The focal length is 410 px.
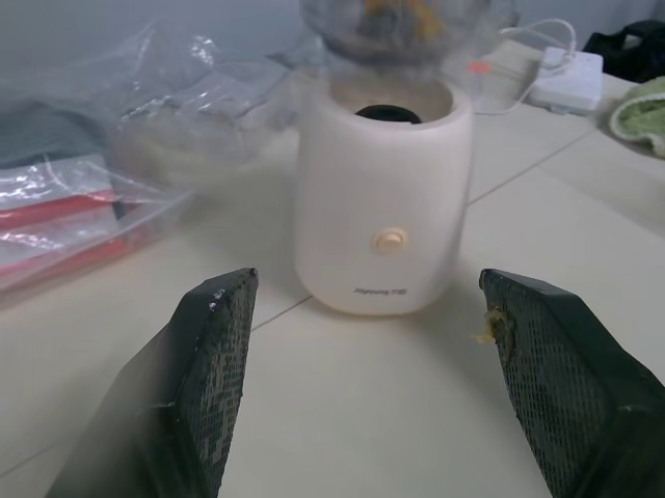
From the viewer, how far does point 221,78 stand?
50.7 cm

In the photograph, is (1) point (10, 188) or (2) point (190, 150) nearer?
(1) point (10, 188)

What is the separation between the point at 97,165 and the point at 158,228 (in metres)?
0.076

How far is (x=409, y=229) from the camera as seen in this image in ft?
0.868

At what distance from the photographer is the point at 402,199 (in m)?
0.253

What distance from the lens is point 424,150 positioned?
0.785ft

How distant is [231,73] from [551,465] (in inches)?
21.49

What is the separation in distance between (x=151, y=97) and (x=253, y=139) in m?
0.117

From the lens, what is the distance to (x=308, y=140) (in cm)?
26.2

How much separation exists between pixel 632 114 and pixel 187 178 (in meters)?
0.572

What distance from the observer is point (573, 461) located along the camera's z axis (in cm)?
6.4

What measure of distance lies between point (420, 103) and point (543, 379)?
24.3cm

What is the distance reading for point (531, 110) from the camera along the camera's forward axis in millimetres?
569

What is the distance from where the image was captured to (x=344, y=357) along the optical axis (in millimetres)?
285

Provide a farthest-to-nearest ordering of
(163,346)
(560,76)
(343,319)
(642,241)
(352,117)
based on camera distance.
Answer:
(560,76) > (642,241) > (343,319) > (352,117) > (163,346)

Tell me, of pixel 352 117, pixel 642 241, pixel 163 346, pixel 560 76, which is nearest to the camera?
pixel 163 346

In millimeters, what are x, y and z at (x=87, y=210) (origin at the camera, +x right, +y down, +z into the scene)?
(-205, -33, 339)

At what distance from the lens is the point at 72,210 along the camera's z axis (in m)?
0.335

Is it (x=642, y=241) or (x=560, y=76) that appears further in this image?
(x=560, y=76)

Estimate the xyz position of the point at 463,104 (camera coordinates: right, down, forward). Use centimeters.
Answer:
(8.2, -9.1, 25.3)

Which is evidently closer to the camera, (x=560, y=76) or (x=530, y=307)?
(x=530, y=307)

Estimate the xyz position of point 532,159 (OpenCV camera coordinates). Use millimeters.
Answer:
(238, -108, 479)

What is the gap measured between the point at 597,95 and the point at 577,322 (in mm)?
618
